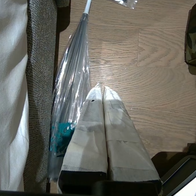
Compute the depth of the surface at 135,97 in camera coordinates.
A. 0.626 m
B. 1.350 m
A
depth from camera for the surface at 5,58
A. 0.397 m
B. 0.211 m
B
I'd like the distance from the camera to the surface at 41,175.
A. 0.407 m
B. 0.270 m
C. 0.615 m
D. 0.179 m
A
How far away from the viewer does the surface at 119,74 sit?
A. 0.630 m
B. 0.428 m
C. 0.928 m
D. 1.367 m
A
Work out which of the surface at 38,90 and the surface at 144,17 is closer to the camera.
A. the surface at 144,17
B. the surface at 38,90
B
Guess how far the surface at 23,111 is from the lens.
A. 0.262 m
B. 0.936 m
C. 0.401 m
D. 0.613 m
A
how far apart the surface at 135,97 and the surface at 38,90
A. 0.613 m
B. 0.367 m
B
